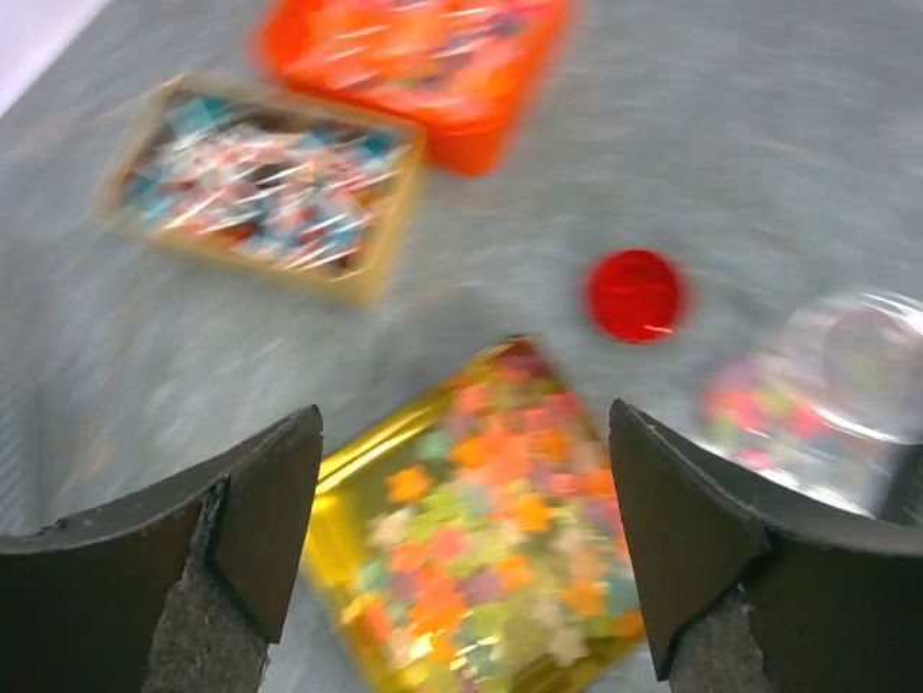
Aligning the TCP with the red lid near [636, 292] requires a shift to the right.
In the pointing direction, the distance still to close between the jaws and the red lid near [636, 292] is 185 mm.
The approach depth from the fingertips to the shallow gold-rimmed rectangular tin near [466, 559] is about 34 mm.
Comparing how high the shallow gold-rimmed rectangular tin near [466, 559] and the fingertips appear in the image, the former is lower.
